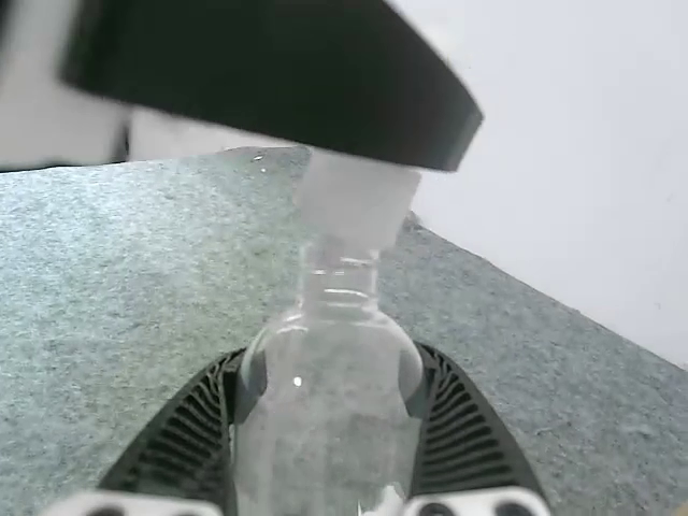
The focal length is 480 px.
(1) Checking: how far is the surface at x=638, y=259 from my camera right now in millimeters?
Solution: 401
(2) What's the depth of the surface at x=438, y=215 in this frame in millimeters?
Solution: 516
(3) Of the surface at x=516, y=115 and the surface at x=71, y=469, which sits deeper in the scene?
Solution: surface at x=516, y=115
(4) Quick one: the surface at x=645, y=473 or the surface at x=189, y=188, which is farther out from the camera?
Solution: surface at x=189, y=188
(5) Judging from the image, how far is the surface at x=638, y=259 from the surface at x=438, y=215 in millimeters?
Solution: 190
(6) the camera and the surface at x=205, y=243 less than 600mm apart? Write 1 for yes and 0 for no.
Solution: 1
